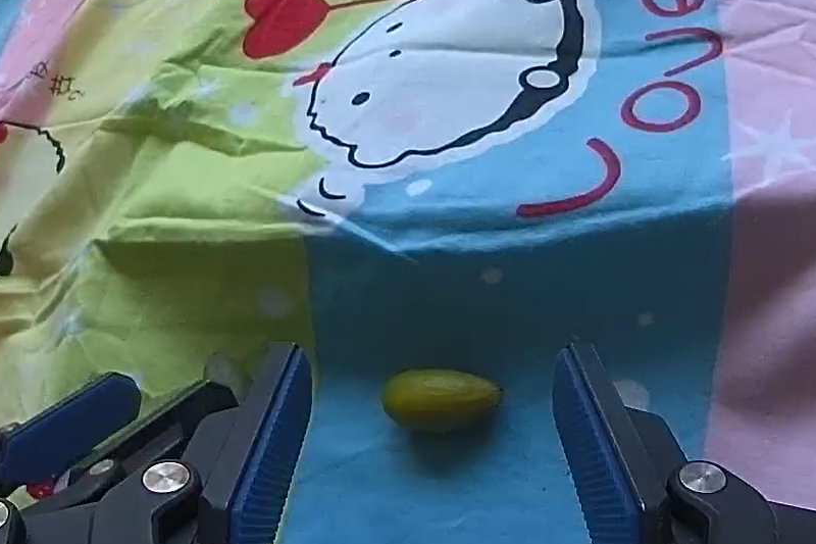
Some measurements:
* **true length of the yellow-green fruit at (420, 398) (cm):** 3.3
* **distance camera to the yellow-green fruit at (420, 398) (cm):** 16.5
